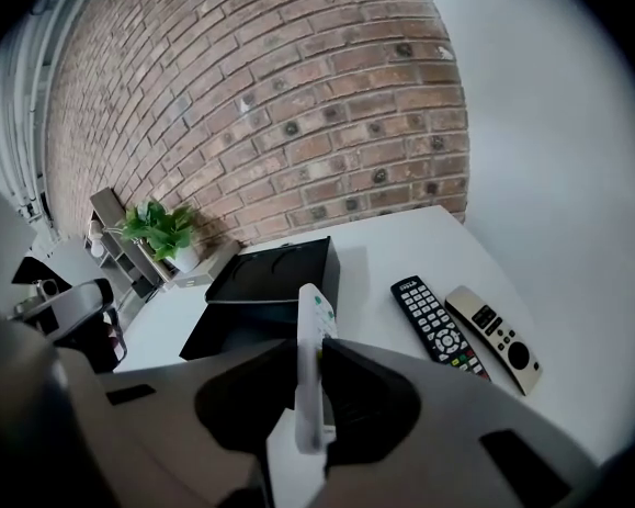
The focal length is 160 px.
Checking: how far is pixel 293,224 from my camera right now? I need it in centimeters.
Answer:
52.6
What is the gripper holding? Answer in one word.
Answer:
Remote
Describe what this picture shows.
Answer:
A gripper holds a white remote control over a white table with two more remotes, a black box and a potted plant, next to a brick wall.
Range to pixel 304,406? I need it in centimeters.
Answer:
7.7
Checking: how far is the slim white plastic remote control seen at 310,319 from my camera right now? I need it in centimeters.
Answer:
11.2
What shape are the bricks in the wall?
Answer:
Rectangular blocks
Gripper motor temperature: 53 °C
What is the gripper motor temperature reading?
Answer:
53 °C
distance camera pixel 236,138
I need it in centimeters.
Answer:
37.5
